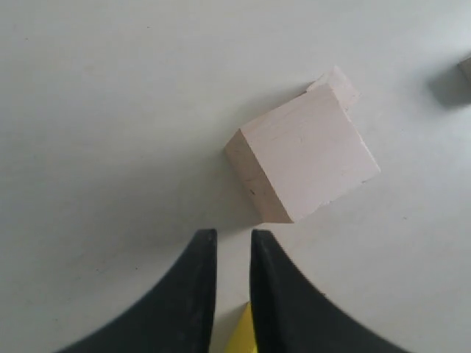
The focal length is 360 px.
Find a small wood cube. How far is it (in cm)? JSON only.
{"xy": [302, 154], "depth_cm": 25.9}
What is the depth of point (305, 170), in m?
0.257
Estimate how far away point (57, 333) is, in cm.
28.0
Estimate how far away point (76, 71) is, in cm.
31.6
